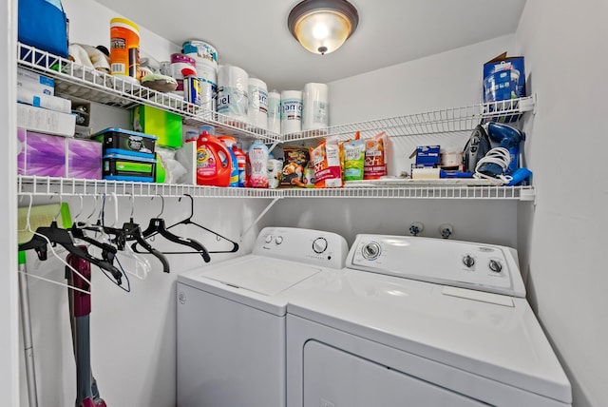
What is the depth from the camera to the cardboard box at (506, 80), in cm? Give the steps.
Edges: (504, 52), (504, 100)
True size across the view ≈ 21.3 cm
Size in the image = 100 - 52 = 48 px
Focal length ≈ 270 px
Distance = focal length × true size / size in the image = 270 × 21.3 / 48 = 119.8 cm
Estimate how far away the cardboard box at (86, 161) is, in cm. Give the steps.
Edges: (83, 139), (83, 178)
True size across the view ≈ 13.8 cm
Size in the image = 178 - 139 = 39 px
Distance = focal length × true size / size in the image = 270 × 13.8 / 39 = 95.5 cm
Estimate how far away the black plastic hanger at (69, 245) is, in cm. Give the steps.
Edges: (18, 244), (122, 277)
True size across the view ≈ 33.6 cm
Size in the image = √((122 - 18)² + (277 - 244)²) = 109 px
Distance = focal length × true size / size in the image = 270 × 33.6 / 109 = 83.2 cm
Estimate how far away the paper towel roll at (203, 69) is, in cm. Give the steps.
Edges: (192, 57), (216, 84)
True size across the view ≈ 19.1 cm
Size in the image = √((216 - 192)² + (84 - 57)²) = 36 px
Distance = focal length × true size / size in the image = 270 × 19.1 / 36 = 143.2 cm
